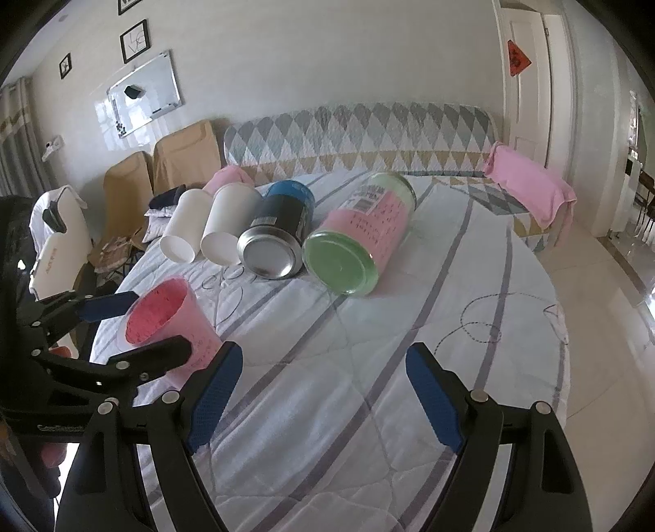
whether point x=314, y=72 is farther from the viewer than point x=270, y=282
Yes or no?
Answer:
Yes
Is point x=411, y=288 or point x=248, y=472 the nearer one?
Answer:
Point x=248, y=472 is closest.
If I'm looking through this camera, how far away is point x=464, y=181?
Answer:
Somewhere near 111.3cm.
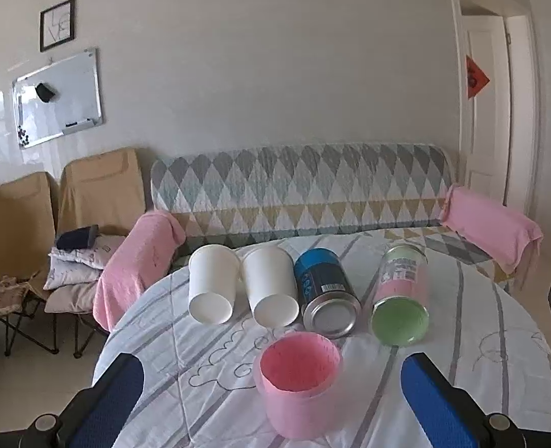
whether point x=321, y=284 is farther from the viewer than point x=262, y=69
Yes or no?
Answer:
No
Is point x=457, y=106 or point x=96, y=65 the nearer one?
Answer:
Point x=96, y=65 is closest.
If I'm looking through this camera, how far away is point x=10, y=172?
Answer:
Somewhere near 134.5cm.
